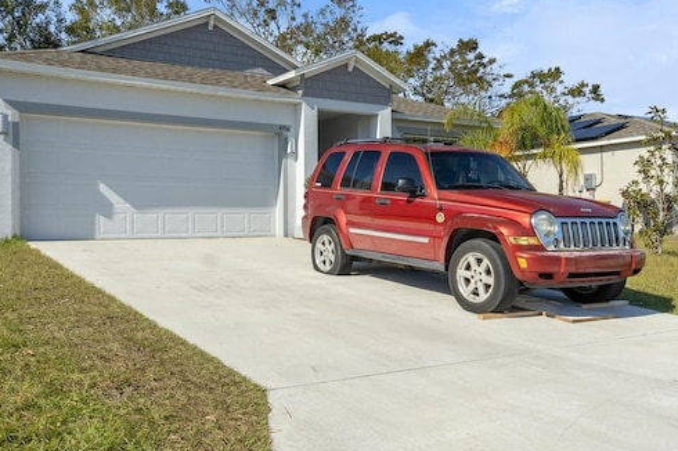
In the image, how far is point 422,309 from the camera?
284 inches

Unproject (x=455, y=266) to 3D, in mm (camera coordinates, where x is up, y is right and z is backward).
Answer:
(-480, 1362, -7192)

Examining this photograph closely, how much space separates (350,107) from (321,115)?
1143mm

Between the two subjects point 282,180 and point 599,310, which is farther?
point 282,180

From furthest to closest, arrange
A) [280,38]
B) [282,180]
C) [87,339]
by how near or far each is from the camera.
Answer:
[280,38]
[282,180]
[87,339]

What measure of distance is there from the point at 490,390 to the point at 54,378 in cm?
307

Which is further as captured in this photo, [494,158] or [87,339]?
[494,158]

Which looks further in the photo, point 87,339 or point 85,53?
point 85,53

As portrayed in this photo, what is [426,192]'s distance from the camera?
7.65 metres

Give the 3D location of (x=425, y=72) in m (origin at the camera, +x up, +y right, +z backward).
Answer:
(9.55, 5.38, -38.73)

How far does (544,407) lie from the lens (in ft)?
13.7

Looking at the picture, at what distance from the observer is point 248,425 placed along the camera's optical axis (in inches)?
141

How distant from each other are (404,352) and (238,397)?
1.86 meters

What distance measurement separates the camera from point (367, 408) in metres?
4.02

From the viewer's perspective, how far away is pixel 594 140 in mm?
21427

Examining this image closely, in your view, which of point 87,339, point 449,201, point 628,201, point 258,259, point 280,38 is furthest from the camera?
point 280,38

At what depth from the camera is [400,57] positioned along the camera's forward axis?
38.3 metres

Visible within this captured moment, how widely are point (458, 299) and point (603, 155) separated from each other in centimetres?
1679

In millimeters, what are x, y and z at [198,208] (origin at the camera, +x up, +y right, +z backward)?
(414, -3380, -14494)

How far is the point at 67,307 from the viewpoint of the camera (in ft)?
20.8

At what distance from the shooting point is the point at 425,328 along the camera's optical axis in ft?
20.6

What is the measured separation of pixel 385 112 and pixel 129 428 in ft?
47.5

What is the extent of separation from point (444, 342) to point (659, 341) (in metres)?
2.22
